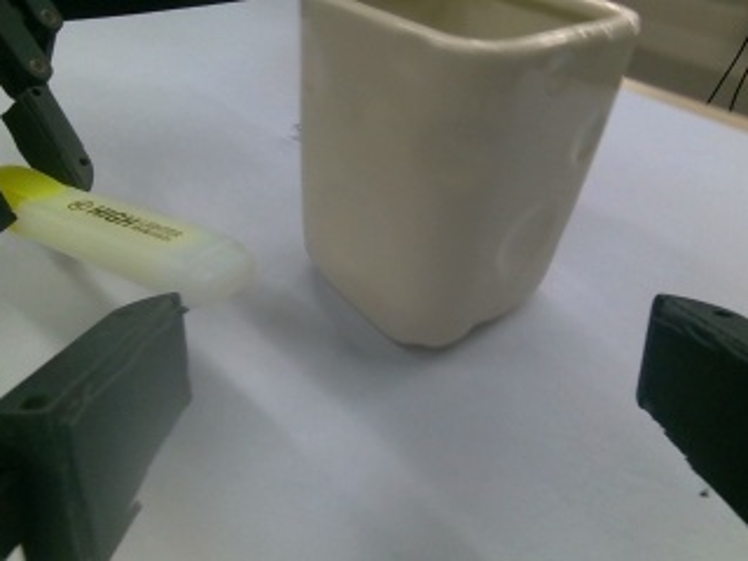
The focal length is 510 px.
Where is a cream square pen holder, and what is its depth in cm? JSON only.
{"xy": [461, 87], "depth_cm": 11.7}
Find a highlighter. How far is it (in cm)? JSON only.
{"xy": [171, 255], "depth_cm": 12.7}
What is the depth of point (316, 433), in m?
0.16
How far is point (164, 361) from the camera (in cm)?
8.2
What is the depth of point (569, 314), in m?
0.21
